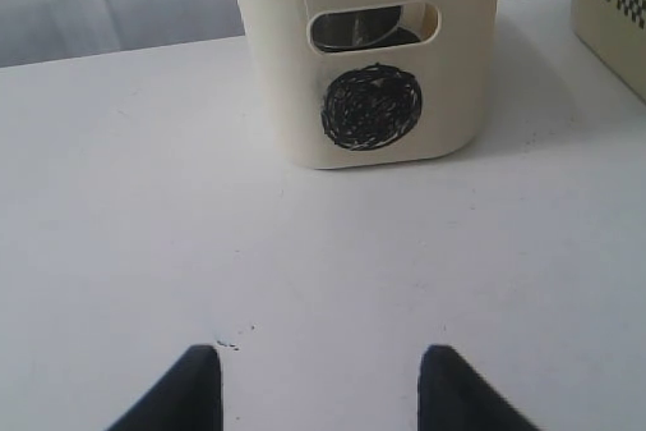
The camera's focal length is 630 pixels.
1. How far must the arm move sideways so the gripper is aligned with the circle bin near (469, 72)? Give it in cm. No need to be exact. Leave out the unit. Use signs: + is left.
-10
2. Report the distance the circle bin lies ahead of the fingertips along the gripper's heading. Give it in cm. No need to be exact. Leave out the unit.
31
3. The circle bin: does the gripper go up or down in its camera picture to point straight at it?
up
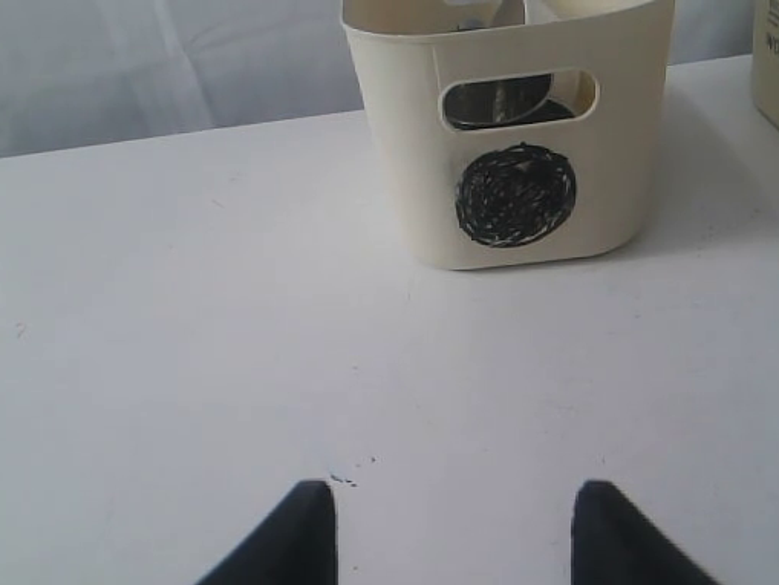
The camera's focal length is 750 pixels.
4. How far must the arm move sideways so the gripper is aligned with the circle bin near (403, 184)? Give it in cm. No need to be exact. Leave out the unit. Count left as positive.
2
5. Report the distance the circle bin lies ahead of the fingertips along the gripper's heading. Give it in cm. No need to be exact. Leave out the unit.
30
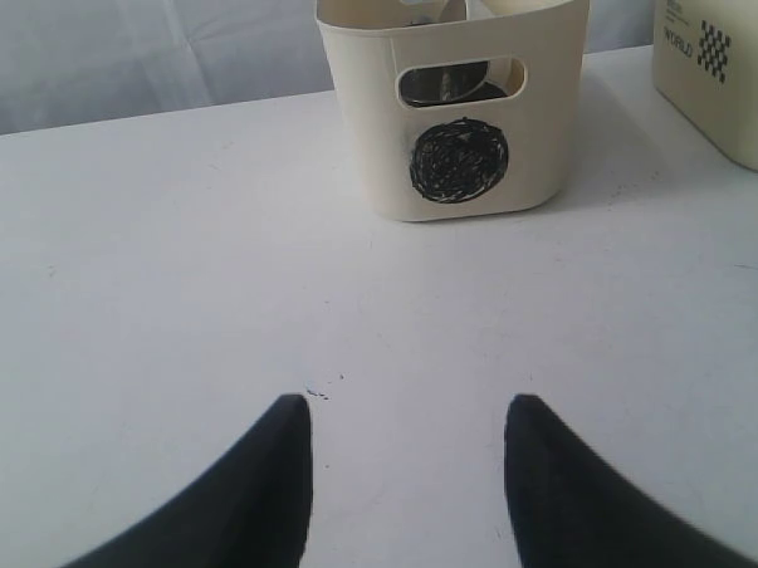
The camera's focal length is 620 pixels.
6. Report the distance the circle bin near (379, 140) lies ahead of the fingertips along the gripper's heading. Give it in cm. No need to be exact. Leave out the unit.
28
